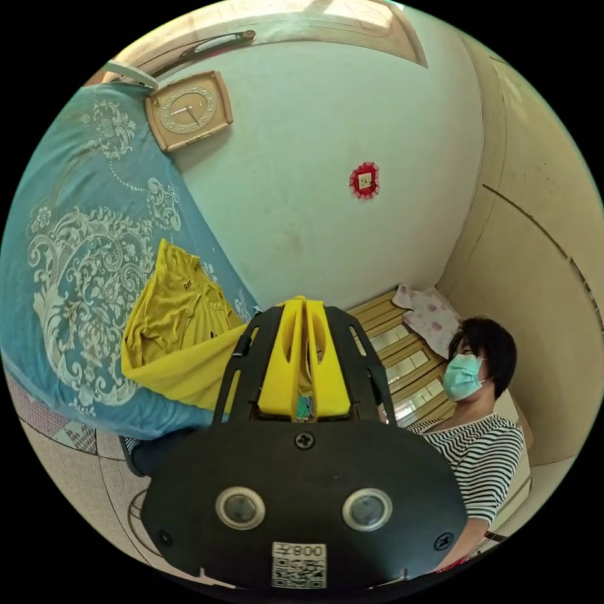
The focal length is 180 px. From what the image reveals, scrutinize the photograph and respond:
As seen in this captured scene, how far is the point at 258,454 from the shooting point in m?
0.043

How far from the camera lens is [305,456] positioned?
0.043 metres

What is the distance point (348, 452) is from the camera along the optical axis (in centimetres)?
4.4
